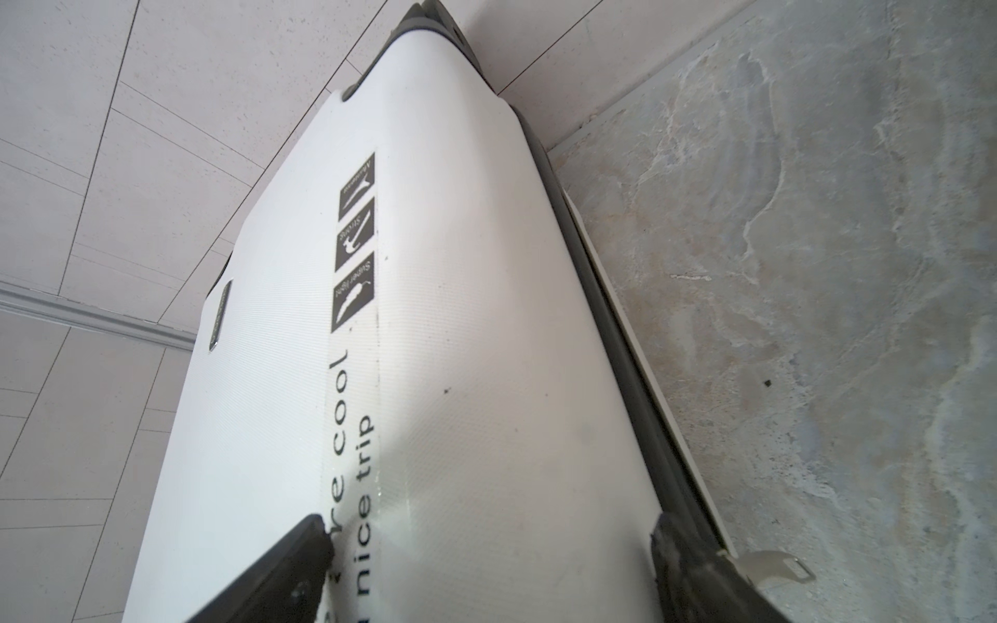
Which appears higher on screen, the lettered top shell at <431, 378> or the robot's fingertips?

The lettered top shell at <431, 378>.

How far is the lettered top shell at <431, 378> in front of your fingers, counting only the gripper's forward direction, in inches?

Approximately 0.9 in.

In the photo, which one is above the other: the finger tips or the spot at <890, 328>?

The spot at <890, 328>.

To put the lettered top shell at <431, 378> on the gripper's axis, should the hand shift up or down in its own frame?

Up.

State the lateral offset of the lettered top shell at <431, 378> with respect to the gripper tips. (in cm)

Left: 1.3 cm.

